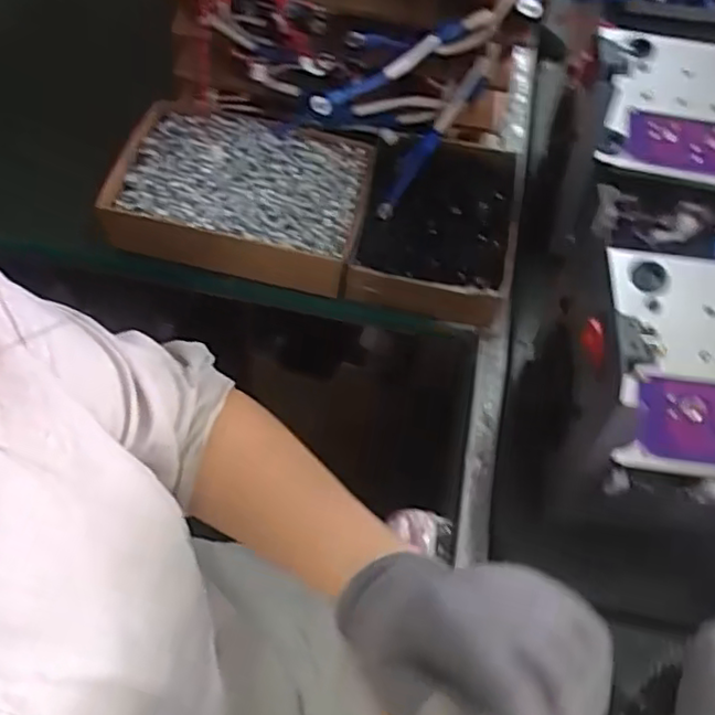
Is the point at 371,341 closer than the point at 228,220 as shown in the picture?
No

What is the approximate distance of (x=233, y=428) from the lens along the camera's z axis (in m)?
0.452

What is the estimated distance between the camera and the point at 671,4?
84.4 centimetres

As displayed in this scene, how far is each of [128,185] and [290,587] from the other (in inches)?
14.39

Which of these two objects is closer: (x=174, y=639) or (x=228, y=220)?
(x=174, y=639)

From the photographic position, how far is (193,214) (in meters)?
0.606

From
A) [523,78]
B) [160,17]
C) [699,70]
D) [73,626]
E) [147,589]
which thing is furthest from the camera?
[160,17]

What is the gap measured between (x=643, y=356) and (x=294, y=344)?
0.745 m

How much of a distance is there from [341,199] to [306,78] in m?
0.115

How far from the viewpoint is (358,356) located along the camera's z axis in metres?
1.088

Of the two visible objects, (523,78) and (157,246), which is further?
(523,78)

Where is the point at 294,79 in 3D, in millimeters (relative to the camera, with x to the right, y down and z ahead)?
(-57, -249, 647)

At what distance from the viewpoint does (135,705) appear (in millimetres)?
318

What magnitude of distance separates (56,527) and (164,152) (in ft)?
1.401

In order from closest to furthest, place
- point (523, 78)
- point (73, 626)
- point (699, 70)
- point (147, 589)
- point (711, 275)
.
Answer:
point (73, 626) → point (147, 589) → point (711, 275) → point (699, 70) → point (523, 78)

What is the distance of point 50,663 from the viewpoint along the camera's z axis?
27.4 cm

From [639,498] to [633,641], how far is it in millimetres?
99

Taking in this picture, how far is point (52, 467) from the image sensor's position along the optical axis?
308mm

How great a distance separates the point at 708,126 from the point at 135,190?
1.552 feet

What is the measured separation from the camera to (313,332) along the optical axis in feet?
3.567

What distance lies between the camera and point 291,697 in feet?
1.795

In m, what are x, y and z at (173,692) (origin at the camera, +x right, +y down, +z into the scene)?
(-0.089, 0.162, 0.349)

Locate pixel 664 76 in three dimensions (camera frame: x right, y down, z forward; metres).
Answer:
(0.256, -0.234, 0.601)
